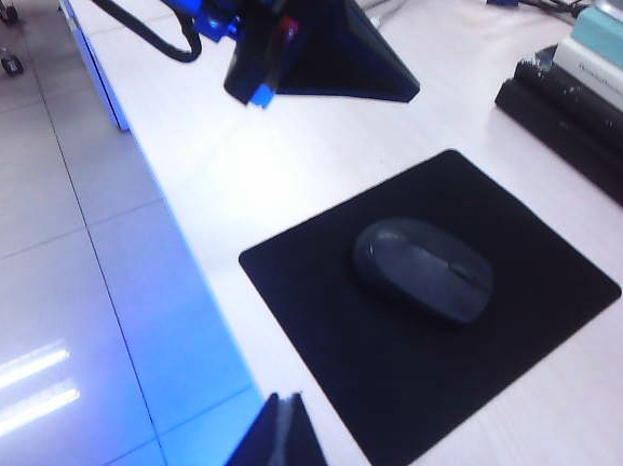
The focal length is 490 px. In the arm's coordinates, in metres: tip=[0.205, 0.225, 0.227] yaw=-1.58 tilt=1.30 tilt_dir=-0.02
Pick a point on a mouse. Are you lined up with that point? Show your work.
Mouse: at (423, 268)
Going straight down, the gripper lands: below the image
Error right in the image ≈ 0.076 m
Error up in the image ≈ 0.155 m
Image right, in the arm's axes = (cos(yaw), sin(yaw)) = (cos(-1.58), sin(-1.58)) = (-0.009, -1.000)
Image up, in the arm's axes = (-sin(yaw), cos(yaw)) = (1.000, -0.009)
Move = error right × image right + error up × image up = 0.076 × (-0.009, -1.000) + 0.155 × (1.000, -0.009) = (0.154, -0.077) m
New position = tip + move = (0.205, 0.225) + (0.154, -0.077) = (0.359, 0.148) m
Length of the move = √(0.154² + (-0.077)²) = 0.172 m
Lined up (within 0.02 m)? 0.172 ≥ 0.02, so no
